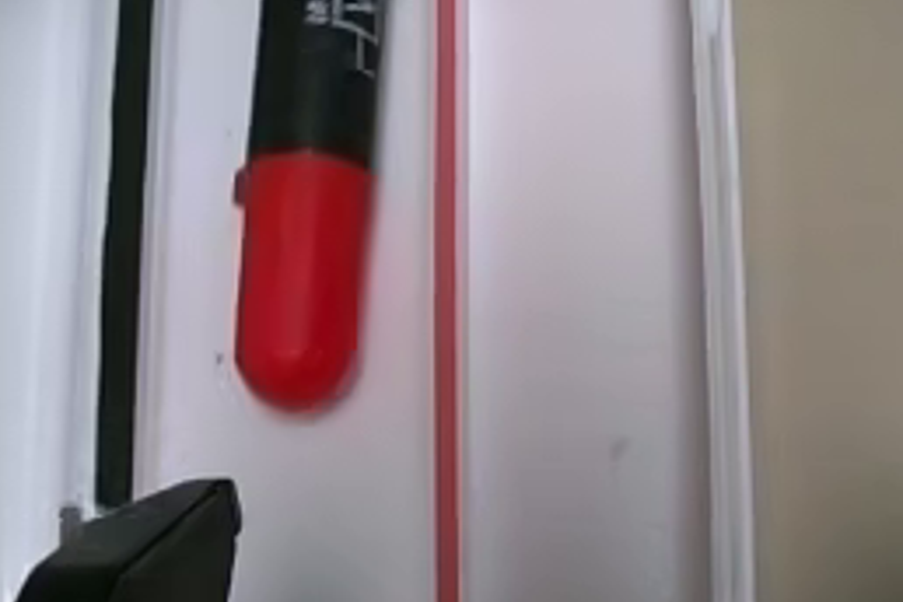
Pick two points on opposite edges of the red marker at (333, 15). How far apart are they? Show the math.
Real size ~ 1.7 cm
Edges: (264, 10), (382, 20)
Size in pixels = sqrt((382 - 264)**2 + (20 - 10)**2) = 118 px
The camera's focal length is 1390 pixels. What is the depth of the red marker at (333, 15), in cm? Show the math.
Distance from the camera = focal length * real size / size in pixels = 1390 * 1.7 / 118 = 20.0 cm
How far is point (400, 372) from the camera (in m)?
0.189
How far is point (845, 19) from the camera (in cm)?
18.9
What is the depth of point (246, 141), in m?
0.201
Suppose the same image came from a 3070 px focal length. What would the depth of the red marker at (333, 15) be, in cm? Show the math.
Distance from the camera = focal length * real size / size in pixels = 3070 * 1.7 / 118 = 44.2 cm
